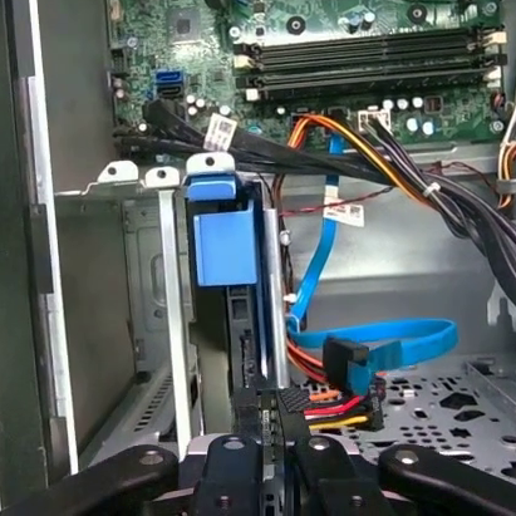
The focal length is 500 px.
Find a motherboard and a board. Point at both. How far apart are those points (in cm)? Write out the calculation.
Motherboard: pixel (256, 19), depth ~ 31.4 cm
Board: pixel (165, 29), depth ~ 31.8 cm
Gap in the image plane ~ 5.9 cm
Depth gap = 31.8 - 31.4 = 0.4 cm
Distance = sqrt(gap in the image plane**2 + depth gap**2) = sqrt(5.9**2 + 0.4**2) = 5.9 cm
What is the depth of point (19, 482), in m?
0.172
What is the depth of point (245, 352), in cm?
18.6
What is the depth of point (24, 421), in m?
0.171
